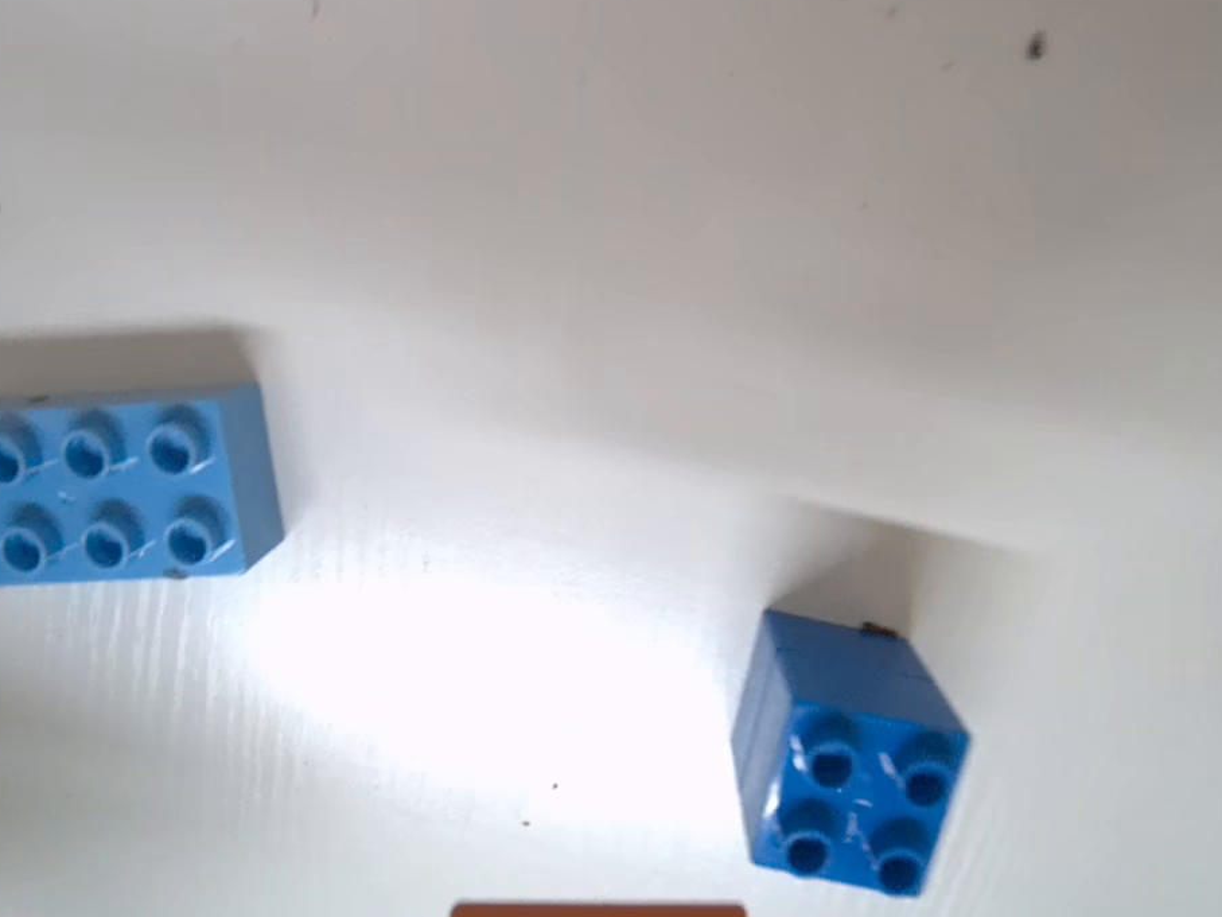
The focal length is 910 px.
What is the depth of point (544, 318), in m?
0.18
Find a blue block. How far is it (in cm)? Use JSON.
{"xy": [844, 727], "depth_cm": 15.3}
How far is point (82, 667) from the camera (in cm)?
20.0
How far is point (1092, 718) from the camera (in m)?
0.19
